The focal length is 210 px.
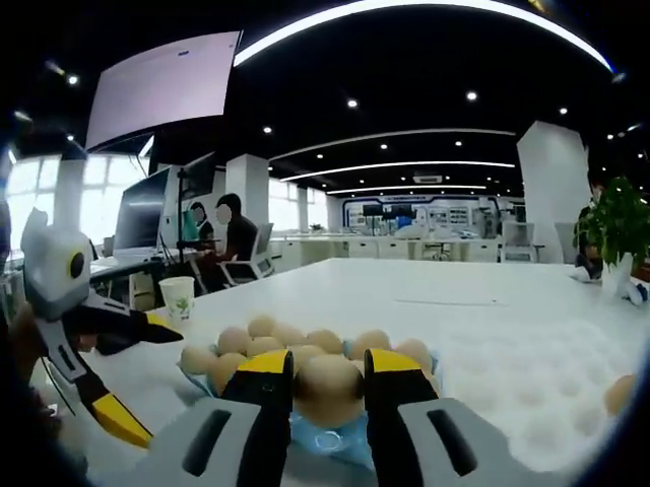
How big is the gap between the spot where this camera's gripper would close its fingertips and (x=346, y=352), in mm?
87

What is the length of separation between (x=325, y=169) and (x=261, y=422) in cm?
569.5

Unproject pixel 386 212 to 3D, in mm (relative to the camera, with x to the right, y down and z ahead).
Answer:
(1418, -956, 5076)

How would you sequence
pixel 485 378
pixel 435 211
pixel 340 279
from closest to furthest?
pixel 485 378 → pixel 340 279 → pixel 435 211

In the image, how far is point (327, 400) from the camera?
82 millimetres

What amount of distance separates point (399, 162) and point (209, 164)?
4556 millimetres

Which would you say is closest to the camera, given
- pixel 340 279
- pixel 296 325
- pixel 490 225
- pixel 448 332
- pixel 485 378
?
pixel 485 378

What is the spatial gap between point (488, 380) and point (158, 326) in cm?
33.4

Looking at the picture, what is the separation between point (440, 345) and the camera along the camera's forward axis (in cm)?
25.5

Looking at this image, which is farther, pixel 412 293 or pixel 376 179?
pixel 376 179

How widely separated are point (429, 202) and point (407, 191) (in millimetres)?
668

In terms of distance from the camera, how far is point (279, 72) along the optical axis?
6.340 feet

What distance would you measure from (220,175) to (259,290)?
207.81 inches

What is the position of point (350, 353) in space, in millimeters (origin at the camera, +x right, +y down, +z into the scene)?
(22, 101, 195)

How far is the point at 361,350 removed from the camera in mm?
189

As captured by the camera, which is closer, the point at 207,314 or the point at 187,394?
the point at 187,394

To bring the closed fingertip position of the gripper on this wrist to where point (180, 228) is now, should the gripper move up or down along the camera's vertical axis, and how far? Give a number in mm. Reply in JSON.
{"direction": "up", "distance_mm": 241}

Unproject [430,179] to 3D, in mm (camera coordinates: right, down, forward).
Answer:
(2705, -1934, 5037)

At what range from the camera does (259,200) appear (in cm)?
437.3

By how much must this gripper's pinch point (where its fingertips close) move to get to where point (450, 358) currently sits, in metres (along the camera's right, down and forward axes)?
(0.113, 0.055, 0.046)

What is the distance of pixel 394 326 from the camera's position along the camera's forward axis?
33.7 centimetres

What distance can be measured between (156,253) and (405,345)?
56.1 centimetres

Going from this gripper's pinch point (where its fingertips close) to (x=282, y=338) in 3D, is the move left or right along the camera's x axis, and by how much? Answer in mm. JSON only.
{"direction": "left", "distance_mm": 62}

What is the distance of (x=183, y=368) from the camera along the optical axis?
0.154 metres

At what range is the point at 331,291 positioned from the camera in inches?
22.03

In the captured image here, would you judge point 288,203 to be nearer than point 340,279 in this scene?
No

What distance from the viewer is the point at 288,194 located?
535.6 cm
